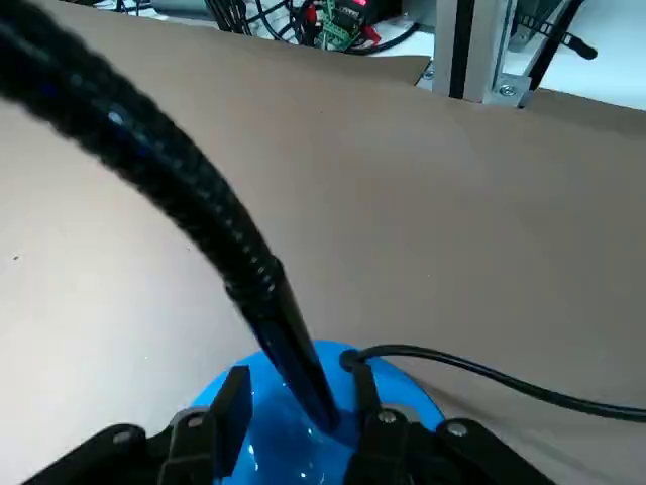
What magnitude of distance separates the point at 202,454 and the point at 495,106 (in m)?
0.282

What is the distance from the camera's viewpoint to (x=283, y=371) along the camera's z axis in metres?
0.104

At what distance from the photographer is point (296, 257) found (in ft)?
0.798

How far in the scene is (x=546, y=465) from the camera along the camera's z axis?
16.3 centimetres

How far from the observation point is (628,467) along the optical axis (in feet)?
0.519

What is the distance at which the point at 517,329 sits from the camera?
0.195 m

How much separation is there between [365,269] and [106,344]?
0.162m

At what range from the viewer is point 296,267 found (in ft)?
0.786

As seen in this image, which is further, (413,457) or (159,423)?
(159,423)

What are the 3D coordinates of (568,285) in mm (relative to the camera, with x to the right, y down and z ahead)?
(127, 21, 202)

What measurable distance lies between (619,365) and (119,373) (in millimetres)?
257

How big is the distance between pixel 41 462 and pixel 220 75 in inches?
12.87

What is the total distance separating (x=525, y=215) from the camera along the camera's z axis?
0.750 feet

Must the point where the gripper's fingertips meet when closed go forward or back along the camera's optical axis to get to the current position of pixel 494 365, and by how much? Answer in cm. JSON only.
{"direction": "forward", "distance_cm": 3.3}

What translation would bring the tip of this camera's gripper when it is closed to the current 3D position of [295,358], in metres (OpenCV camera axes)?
(0.001, -0.027, -0.060)

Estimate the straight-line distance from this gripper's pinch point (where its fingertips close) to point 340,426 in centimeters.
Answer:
2.6

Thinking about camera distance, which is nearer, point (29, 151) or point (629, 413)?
point (629, 413)

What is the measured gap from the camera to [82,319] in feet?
0.810

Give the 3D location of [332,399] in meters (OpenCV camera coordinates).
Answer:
(0.003, 0.054, 0.137)

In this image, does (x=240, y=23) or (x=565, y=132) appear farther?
(x=240, y=23)

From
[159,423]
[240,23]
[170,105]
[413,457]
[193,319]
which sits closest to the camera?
[413,457]

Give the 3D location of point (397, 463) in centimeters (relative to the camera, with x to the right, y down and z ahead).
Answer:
(1.5, 4.6, 8.1)

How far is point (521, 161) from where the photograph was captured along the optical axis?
0.821ft

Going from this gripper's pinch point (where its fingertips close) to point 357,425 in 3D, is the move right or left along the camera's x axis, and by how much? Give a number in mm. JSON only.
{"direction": "right", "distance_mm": 19}

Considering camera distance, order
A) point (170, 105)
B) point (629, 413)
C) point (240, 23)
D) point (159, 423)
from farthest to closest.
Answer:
point (240, 23), point (170, 105), point (159, 423), point (629, 413)

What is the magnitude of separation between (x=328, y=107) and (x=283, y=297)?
26.7 centimetres

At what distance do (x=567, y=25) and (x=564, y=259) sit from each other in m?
0.243
